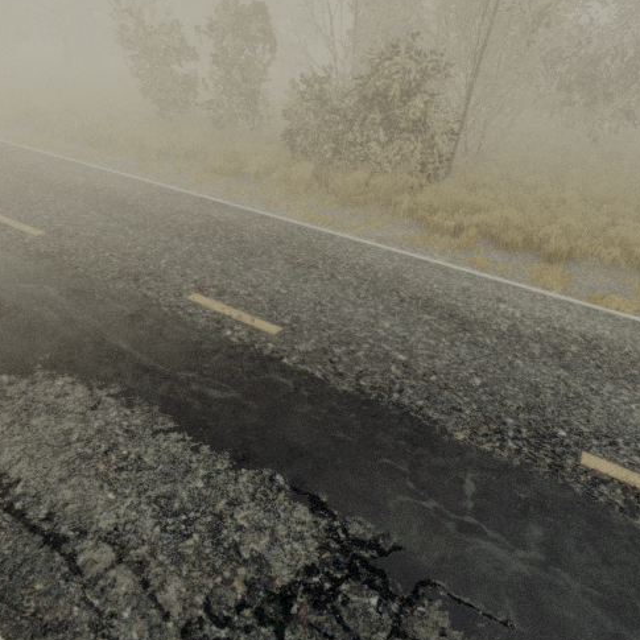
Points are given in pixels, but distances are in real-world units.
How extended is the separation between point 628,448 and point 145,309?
5659 mm

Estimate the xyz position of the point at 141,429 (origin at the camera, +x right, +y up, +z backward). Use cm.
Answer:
(-165, -103, -391)

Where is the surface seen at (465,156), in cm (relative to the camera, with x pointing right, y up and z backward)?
(479, 535, -1411)

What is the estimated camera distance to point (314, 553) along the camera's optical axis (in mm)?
3002

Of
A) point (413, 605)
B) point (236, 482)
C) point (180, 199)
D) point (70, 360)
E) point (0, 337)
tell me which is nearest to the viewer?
point (413, 605)

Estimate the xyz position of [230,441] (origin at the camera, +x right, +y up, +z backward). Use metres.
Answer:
(-0.82, -1.12, -3.82)

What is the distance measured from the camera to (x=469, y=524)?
321 cm

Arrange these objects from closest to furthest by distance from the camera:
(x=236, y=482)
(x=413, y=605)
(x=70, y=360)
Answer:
(x=413, y=605), (x=236, y=482), (x=70, y=360)

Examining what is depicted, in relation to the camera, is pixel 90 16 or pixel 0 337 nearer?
pixel 0 337

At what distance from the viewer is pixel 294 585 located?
2822mm

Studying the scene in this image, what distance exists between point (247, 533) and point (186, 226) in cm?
638

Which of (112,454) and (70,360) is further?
(70,360)

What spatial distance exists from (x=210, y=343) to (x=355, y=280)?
104 inches

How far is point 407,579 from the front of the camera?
2.86 m

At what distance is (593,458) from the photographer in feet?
12.5

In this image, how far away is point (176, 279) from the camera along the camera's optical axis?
6.31 meters

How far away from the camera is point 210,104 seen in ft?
50.6

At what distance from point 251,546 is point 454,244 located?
24.0 feet

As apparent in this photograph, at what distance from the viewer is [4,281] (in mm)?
6014

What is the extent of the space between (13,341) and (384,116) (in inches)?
385

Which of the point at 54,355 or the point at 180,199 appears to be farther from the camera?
the point at 180,199

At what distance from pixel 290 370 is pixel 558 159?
1524cm

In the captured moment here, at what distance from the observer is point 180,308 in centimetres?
564
